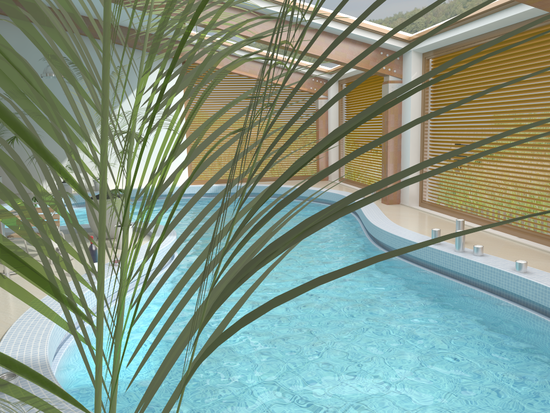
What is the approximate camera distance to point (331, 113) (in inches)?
561

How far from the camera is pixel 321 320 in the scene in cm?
473

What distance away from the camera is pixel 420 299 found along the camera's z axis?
523 cm

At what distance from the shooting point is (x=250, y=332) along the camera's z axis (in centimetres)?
450

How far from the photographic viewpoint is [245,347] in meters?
4.19

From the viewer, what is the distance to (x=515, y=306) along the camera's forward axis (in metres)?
4.96

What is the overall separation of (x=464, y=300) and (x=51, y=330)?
408cm

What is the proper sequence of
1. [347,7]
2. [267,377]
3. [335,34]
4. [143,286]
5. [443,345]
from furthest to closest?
[347,7] → [335,34] → [443,345] → [267,377] → [143,286]

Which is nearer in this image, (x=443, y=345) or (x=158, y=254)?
(x=443, y=345)

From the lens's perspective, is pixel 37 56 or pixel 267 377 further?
pixel 37 56

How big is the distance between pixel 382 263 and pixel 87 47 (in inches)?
424

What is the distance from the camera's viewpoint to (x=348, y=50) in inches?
368

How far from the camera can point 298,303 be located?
17.1ft

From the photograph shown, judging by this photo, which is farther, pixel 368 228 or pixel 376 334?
pixel 368 228

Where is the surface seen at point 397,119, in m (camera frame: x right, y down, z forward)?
(2.51, -1.79, 9.76)

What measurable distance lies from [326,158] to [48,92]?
14.7 m

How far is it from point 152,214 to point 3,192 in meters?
11.2

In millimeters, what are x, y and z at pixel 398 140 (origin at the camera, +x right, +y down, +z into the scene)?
(2543, -1368, 9826)

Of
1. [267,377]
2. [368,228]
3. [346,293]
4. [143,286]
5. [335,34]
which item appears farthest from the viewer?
[335,34]

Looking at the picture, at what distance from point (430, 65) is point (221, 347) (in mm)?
7375

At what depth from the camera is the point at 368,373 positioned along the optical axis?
369 cm

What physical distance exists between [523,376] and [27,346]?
3.72 m

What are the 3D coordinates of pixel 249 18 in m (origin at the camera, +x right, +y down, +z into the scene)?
(-0.48, -3.51, 8.88)
